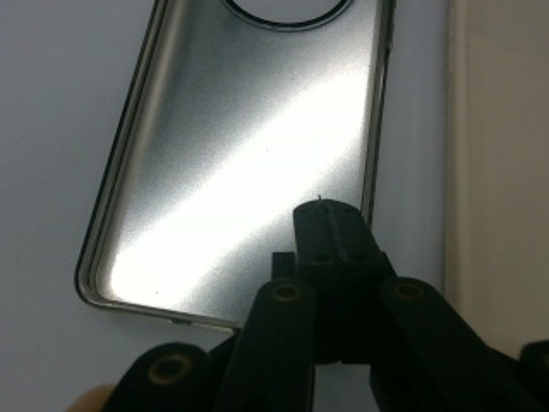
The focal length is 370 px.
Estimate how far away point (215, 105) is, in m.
0.127
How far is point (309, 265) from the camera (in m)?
0.073
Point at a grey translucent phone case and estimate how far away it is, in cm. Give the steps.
Pixel: (249, 127)
Opposite edges: (115, 141), (372, 171)
Size in pixels = √((372 - 115)² + (171 - 141)²) = 259 px
Physical size ≈ 8.4 cm
Depth = focal length · physical size / size in pixels = 370 · 8.4 / 259 = 12.0 cm
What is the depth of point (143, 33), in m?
0.133
